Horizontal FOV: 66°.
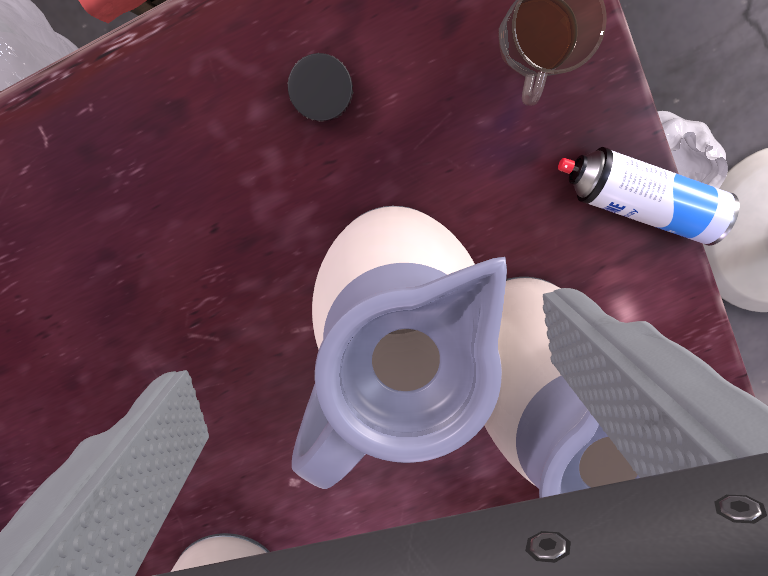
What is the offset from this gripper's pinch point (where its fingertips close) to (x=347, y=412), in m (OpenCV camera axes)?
(-0.017, 0.048, 0.160)

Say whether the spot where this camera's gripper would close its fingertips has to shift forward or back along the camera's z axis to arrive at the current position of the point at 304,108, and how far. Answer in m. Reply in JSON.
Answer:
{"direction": "forward", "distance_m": 0.353}

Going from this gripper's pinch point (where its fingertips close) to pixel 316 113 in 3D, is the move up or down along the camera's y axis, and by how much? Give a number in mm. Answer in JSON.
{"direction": "up", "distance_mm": 184}

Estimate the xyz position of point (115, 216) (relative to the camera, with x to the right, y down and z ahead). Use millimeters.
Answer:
(-267, -71, 586)

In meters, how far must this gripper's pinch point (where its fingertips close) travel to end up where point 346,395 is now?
0.172

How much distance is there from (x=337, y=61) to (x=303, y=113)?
5.5 cm

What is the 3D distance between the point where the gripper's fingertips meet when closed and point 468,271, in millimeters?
147

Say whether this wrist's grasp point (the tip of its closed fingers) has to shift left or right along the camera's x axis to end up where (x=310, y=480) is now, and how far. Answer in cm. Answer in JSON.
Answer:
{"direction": "left", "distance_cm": 4.3}

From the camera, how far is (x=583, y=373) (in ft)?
0.496

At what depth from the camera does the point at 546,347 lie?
1.415 feet

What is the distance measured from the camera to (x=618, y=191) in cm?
53.6

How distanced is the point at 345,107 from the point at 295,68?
2.18 inches

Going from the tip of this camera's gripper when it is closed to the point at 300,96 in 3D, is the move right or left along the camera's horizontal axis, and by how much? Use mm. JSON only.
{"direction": "left", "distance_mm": 72}

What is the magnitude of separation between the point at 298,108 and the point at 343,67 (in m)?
0.054

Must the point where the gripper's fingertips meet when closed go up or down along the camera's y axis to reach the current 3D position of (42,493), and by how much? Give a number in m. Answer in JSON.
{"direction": "down", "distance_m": 0.018}

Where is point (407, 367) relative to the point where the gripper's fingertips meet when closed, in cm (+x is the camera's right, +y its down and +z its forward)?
(2.5, 4.6, 33.9)

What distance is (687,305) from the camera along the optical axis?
619 millimetres

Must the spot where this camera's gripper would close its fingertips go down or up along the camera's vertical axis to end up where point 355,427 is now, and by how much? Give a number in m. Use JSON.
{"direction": "down", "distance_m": 0.056}

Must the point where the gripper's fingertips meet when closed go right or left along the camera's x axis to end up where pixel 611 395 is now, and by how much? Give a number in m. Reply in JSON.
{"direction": "right", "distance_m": 0.054}

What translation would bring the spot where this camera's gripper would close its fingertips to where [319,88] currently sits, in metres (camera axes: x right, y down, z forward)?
(-0.054, -0.205, 0.349)
